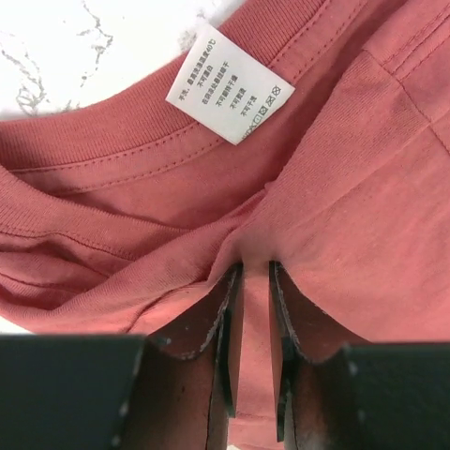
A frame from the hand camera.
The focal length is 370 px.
Which way the t-shirt at x=396, y=185 moves to reach the small white label, left or right in the image: left.
The t-shirt at x=396, y=185 is the target; the vertical direction the small white label needs to travel in the image is down.
